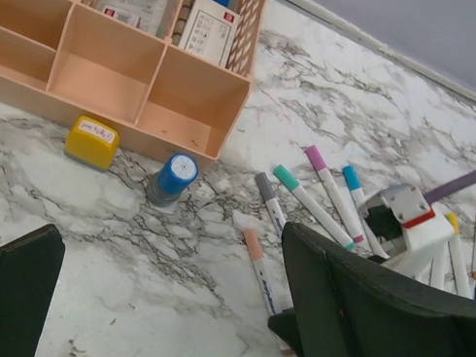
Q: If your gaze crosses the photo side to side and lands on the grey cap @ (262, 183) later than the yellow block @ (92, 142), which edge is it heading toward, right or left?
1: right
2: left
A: 1
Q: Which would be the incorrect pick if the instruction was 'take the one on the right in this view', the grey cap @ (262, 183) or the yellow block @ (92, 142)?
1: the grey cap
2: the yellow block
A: 2
